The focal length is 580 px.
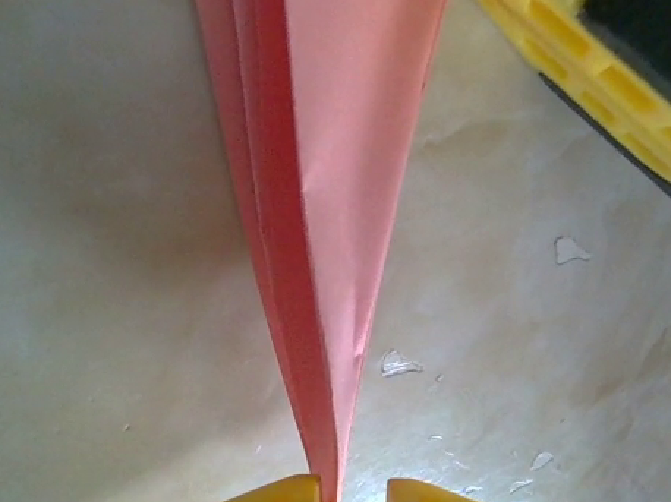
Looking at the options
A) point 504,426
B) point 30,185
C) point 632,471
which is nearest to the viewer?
point 30,185

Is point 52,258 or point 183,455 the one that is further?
point 183,455

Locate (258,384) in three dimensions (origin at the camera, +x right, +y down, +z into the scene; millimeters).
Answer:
(-14, 24, 101)

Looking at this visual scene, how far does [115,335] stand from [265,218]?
2.8 centimetres

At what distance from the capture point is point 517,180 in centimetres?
11.9

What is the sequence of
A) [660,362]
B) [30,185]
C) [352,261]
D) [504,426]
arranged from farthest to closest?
[660,362]
[504,426]
[352,261]
[30,185]

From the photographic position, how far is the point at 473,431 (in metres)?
0.144

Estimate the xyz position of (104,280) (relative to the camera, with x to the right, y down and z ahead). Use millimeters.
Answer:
(-32, 4, 81)

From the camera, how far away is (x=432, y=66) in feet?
0.320

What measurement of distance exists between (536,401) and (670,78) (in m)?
0.117

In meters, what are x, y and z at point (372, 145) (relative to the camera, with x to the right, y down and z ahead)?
(0.006, -0.017, 0.093)

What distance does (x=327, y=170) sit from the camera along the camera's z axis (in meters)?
0.088

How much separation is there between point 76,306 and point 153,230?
0.58 inches

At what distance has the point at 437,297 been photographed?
118 millimetres

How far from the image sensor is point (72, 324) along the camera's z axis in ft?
0.263

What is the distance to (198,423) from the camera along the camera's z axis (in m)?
0.097

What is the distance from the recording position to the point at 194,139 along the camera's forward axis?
0.264ft

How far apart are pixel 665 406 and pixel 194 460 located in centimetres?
18.7

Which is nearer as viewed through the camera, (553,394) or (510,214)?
(510,214)

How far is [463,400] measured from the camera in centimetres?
13.7

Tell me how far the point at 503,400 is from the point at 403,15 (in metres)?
0.100

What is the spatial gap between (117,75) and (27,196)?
1.9 cm
